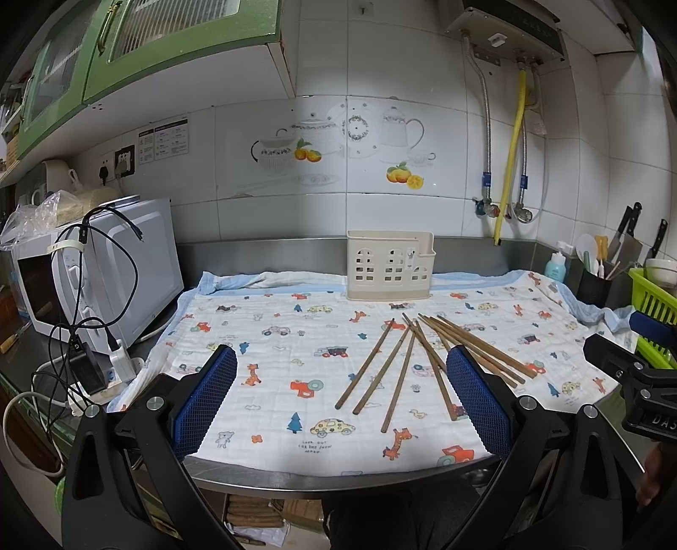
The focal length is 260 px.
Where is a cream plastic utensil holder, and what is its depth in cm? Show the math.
Position in the image: (389, 264)
Opposite edges: (347, 265), (433, 266)
Size in pixels = √((433 − 347)² + (266 − 265)²) = 86 px
Real size ≈ 19.0 cm
Distance from the camera = focal length × real size ÷ size in pixels = 260 × 19.0 ÷ 86 = 57.4 cm
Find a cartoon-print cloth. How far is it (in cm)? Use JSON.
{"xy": [299, 344], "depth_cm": 42.7}
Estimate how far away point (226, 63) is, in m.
0.275
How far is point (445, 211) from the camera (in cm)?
65.9
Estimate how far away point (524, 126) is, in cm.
53.4
